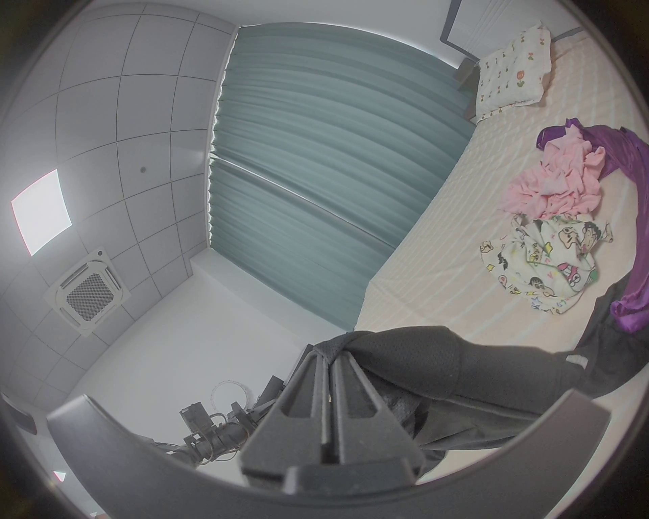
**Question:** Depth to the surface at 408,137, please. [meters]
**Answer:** Around 1.160 m.

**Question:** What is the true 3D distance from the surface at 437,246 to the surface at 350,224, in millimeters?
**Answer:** Around 1117 mm.

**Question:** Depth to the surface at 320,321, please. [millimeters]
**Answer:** Around 2715 mm.

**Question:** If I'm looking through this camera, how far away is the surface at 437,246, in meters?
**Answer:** Around 0.711 m.

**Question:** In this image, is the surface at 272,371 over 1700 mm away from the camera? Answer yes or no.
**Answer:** Yes.

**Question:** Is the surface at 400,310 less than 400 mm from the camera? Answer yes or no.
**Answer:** No.

